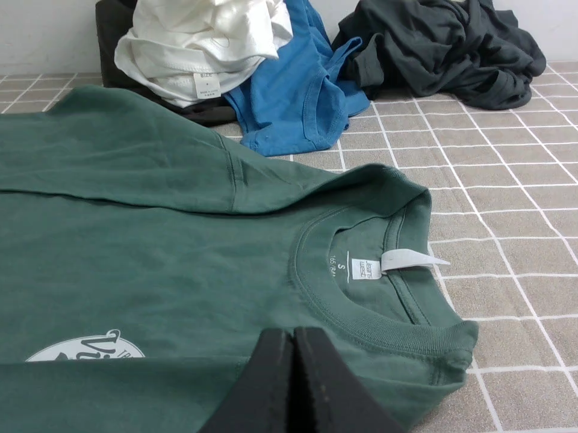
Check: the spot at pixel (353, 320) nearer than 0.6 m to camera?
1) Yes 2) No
1
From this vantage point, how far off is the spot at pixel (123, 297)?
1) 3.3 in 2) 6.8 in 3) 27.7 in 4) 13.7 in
4
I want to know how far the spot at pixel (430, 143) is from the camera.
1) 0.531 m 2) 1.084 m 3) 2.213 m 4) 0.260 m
1
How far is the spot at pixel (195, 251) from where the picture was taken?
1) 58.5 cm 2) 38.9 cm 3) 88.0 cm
2
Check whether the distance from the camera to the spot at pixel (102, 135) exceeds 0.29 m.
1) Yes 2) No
1
